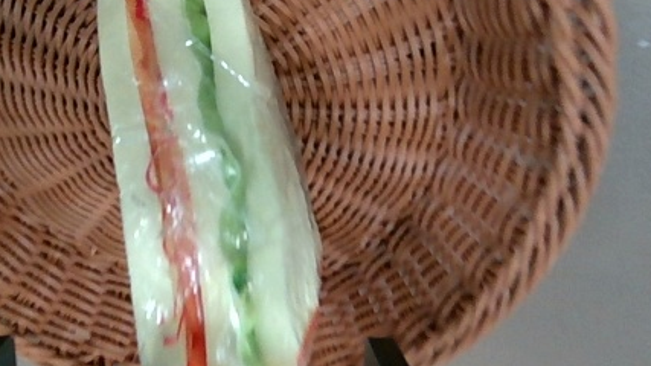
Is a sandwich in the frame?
Yes
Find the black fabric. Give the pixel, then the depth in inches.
I can't see the black fabric here.
